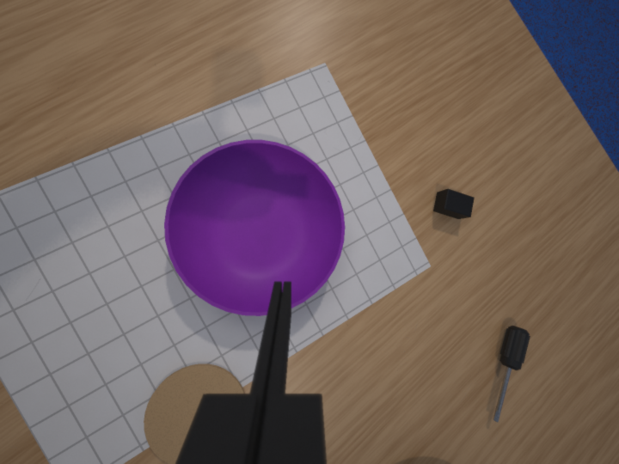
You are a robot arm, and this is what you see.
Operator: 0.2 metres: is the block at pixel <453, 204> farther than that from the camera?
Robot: yes
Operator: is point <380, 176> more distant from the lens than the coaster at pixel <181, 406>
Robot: yes
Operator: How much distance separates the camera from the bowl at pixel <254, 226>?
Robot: 0.26 metres
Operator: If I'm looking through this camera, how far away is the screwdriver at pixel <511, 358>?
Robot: 0.29 metres
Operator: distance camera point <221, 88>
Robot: 0.26 metres
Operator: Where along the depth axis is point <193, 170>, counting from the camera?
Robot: 0.22 metres
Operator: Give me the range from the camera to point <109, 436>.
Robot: 0.22 metres
